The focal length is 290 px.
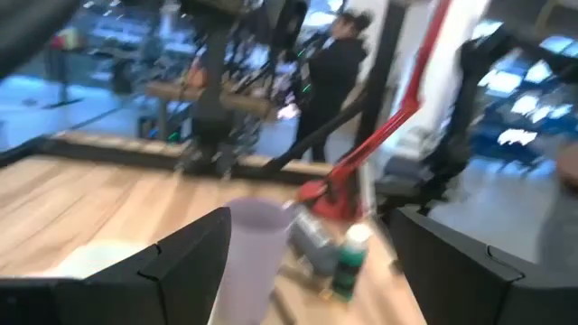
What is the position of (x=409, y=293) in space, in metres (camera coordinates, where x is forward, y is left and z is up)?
(0.424, -0.173, -0.188)

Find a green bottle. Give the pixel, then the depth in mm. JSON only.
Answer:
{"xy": [348, 262], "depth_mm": 367}

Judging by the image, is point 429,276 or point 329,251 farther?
point 329,251

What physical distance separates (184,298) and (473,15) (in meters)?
4.33

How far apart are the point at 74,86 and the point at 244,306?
181.81 inches

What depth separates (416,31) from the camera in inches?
24.06

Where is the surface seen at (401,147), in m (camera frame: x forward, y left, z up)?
(2.336, -0.884, 0.141)

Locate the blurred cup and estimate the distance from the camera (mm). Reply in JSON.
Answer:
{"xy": [251, 257], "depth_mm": 282}

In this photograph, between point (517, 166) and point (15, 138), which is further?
point (517, 166)

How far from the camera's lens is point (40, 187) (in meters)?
0.51

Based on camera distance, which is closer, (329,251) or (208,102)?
(329,251)

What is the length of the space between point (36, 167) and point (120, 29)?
3.87 m

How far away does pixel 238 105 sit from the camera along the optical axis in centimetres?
186.4

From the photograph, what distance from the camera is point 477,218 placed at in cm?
287.8

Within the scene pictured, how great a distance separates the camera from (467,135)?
2.333 feet

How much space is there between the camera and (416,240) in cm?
9.0

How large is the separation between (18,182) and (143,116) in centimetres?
214.1

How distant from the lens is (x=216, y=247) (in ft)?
0.28

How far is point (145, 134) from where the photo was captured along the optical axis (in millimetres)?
2398
